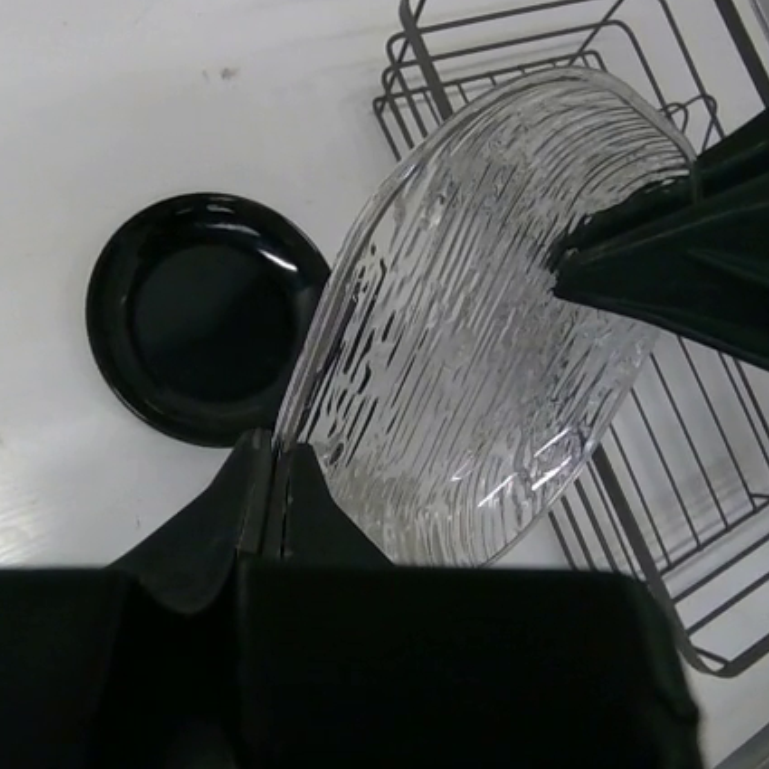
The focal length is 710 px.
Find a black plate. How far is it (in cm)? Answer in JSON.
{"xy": [205, 290], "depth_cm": 41.8}
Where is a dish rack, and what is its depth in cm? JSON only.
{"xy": [731, 489], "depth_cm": 52.5}
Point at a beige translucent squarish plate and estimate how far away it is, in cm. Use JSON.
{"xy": [455, 393], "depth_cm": 20.2}
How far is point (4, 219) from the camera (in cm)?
39.2
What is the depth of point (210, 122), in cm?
44.5
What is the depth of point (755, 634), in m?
0.509
